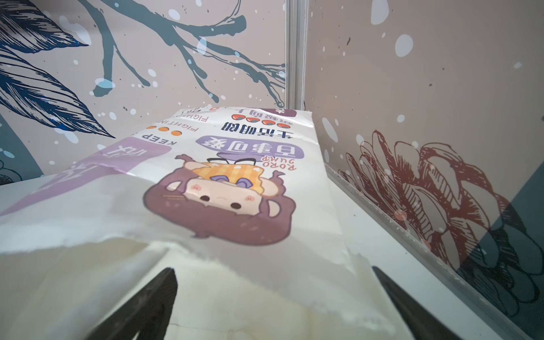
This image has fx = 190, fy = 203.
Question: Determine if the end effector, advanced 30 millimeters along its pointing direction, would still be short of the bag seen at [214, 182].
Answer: Yep

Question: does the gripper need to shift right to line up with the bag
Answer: Nope

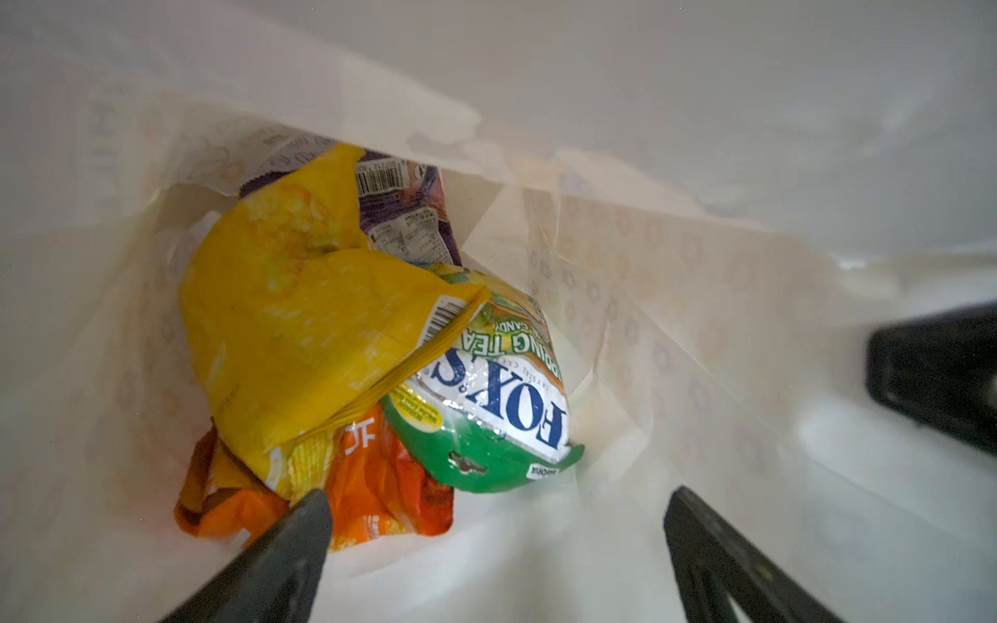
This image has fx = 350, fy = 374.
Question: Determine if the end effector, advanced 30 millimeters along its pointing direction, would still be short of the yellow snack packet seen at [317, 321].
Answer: Yep

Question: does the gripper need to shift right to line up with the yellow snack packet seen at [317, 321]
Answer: Nope

